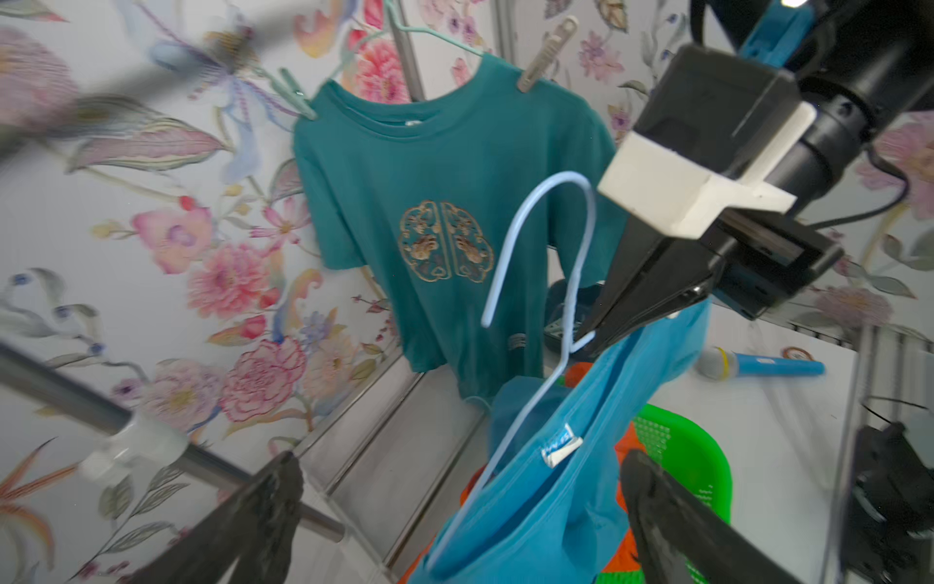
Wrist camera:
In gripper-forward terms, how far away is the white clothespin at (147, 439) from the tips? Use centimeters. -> About 11.8 centimeters.
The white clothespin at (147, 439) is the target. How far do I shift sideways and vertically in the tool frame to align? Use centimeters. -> Left: 25.0 centimeters; down: 13.2 centimeters.
